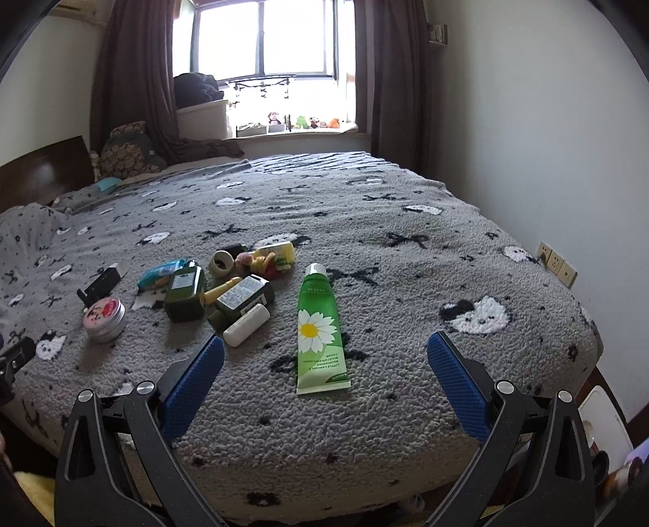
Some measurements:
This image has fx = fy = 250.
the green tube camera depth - 250 mm
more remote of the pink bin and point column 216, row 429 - pink bin not visible
